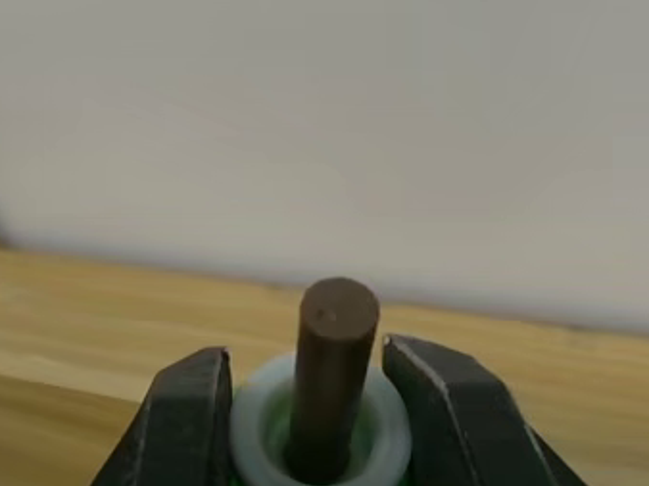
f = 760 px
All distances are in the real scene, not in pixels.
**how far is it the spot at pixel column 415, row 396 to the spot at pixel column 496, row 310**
The actual distance between the spot at pixel column 415, row 396 and the spot at pixel column 496, row 310 is close to 20.2 cm.

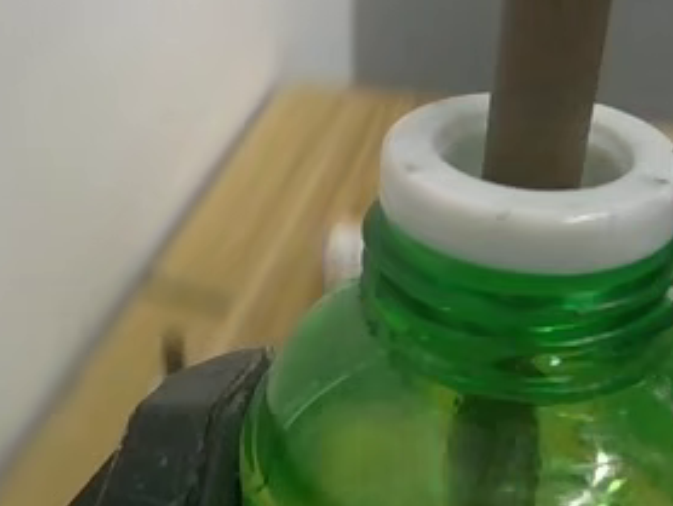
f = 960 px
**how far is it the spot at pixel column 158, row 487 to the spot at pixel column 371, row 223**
The actual distance between the spot at pixel column 158, row 487 and the spot at pixel column 371, row 223 is close to 2.5 cm.

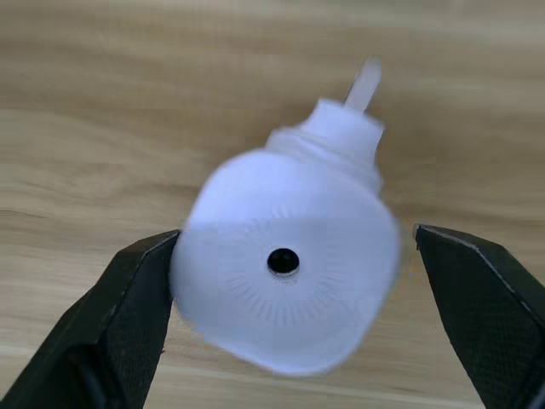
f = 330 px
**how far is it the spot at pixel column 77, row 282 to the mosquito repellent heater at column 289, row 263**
The actual distance between the spot at pixel column 77, row 282 and the mosquito repellent heater at column 289, row 263 is close to 9.3 cm.

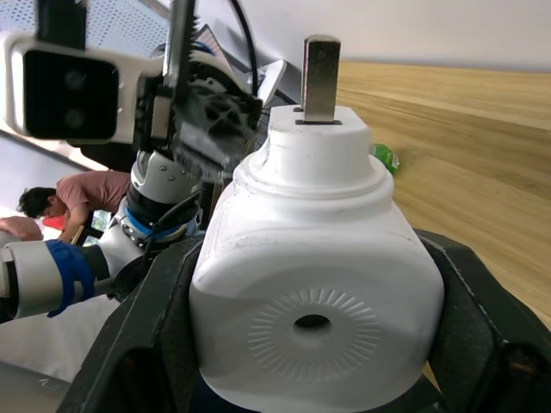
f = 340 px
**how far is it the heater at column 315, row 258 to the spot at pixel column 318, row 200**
The actual distance between the heater at column 315, row 258 and the spot at pixel column 318, row 200 is close to 1.2 cm.

